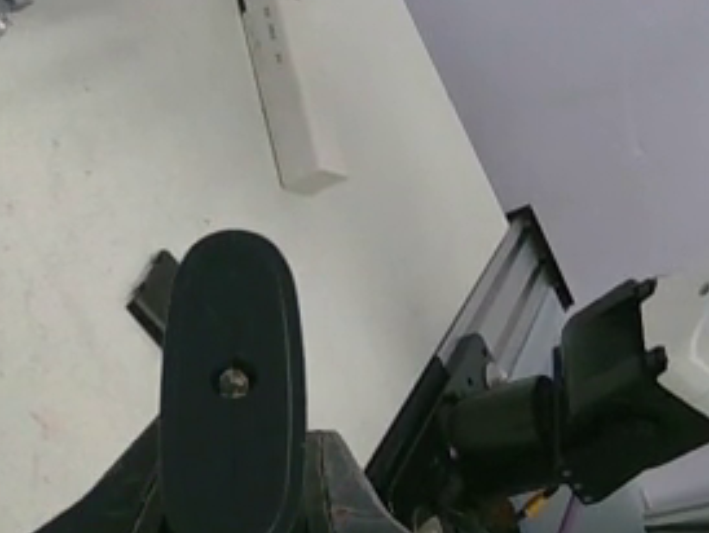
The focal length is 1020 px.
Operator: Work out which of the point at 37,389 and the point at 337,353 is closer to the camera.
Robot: The point at 37,389
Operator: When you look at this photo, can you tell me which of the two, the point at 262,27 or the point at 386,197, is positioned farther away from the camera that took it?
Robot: The point at 386,197
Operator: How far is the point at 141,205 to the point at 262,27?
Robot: 161 mm
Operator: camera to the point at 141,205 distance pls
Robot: 419 mm
